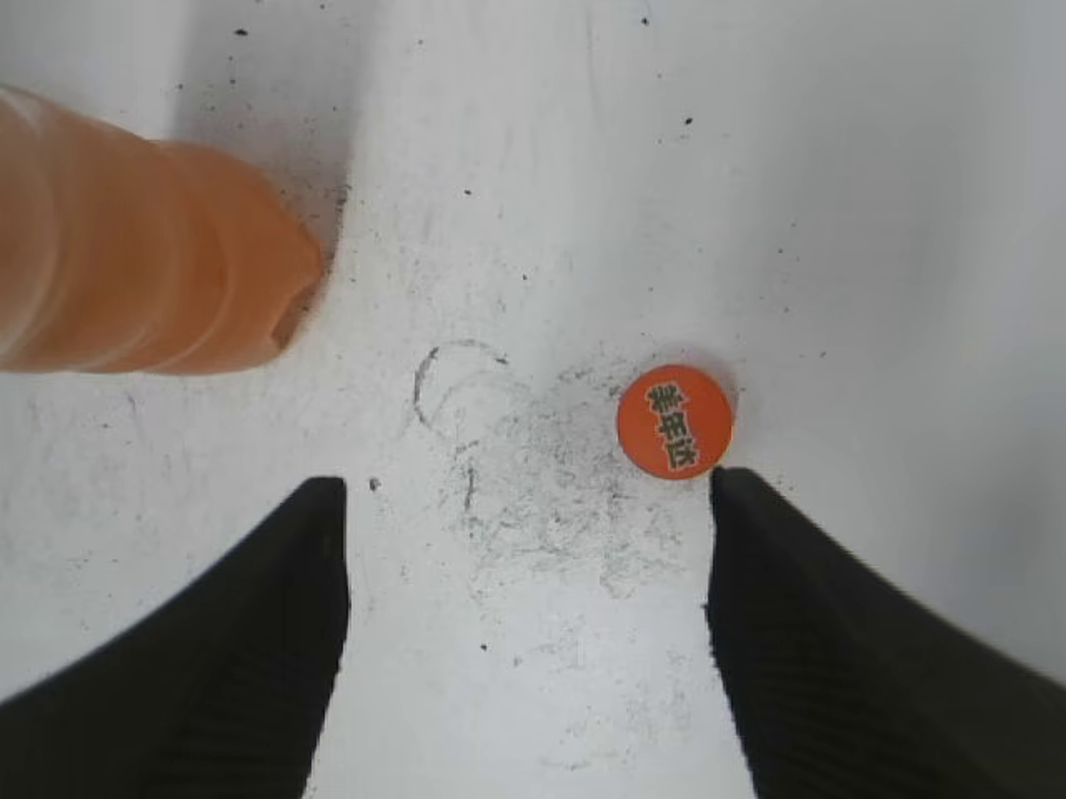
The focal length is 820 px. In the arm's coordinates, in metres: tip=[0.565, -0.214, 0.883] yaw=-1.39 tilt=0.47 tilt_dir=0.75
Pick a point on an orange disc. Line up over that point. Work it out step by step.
Orange disc: at (675, 415)
Where the gripper would land: (615, 455)
Offset right in the image ≈ 0.015 m
Offset up in the image ≈ 0.010 m
Image right, in the arm's axes = (cos(yaw), sin(yaw)) = (cos(-1.39), sin(-1.39)) = (0.180, -0.984)
Image up, in the arm's axes = (-sin(yaw), cos(yaw)) = (0.984, 0.180)
Move = offset right × image right + offset up × image up = 0.015 × (0.180, -0.984) + 0.010 × (0.984, 0.180) = (0.013, -0.013) m
Goal = tip + move = (0.565, -0.214) + (0.013, -0.013) = (0.578, -0.227) m
Length of the move = √(0.013² + (-0.013)²) = 0.018 m
Already lined up (within 0.02 m)? 0.018 < 0.02, so yes
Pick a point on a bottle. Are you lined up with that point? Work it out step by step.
Bottle: at (154, 257)
Where the gripper would land: (615, 455)
Offset right in the image ≈ -0.080 m
Offset up in the image ≈ 0.046 m
Image right, in the arm's axes = (cos(yaw), sin(yaw)) = (cos(-1.39), sin(-1.39)) = (0.180, -0.984)
Image up, in the arm's axes = (-sin(yaw), cos(yaw)) = (0.984, 0.180)
Move = offset right × image right + offset up × image up = -0.080 × (0.180, -0.984) + 0.046 × (0.984, 0.180) = (0.031, 0.087) m
Goal = tip + move = (0.565, -0.214) + (0.031, 0.087) = (0.596, -0.127) m
Length of the move = √(0.031² + 0.087²) = 0.092 m
Lined up (within 0.02 m)? 0.092 ≥ 0.02, so no
